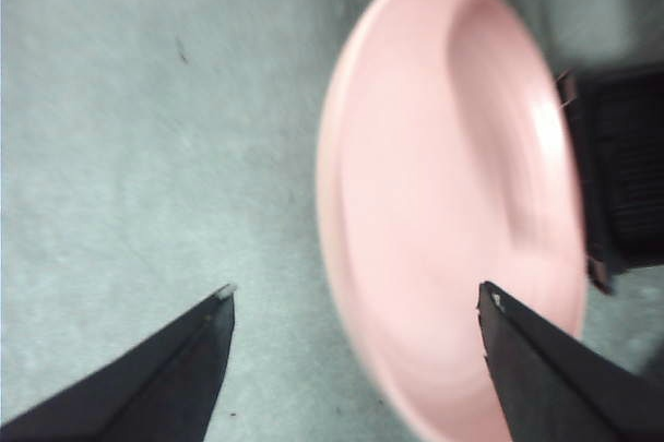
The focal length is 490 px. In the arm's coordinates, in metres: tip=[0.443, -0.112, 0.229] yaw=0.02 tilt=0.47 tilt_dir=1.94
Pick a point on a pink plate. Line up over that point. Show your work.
Pink plate: pixel (448, 188)
Going straight down, the gripper lands at: (395, 267)
Offset right in the picture ≈ 0.022 m
Offset up in the picture ≈ 0.036 m
Picture right, in the arm's axes = (cos(yaw), sin(yaw)) = (cos(0.02), sin(0.02)) = (1.000, 0.020)
Picture up, in the arm's axes = (-sin(yaw), cos(yaw)) = (-0.020, 1.000)
Move = offset right × picture right + offset up × picture up = 0.022 × (1.000, 0.020) + 0.036 × (-0.020, 1.000) = (0.021, 0.036) m
Target = tip + move = (0.443, -0.112) + (0.021, 0.036) = (0.464, -0.076) m
Distance to move = √(0.021² + 0.036²) = 0.042 m
Lined up before the move (within 0.02 m)? 0.042 ≥ 0.02, so no
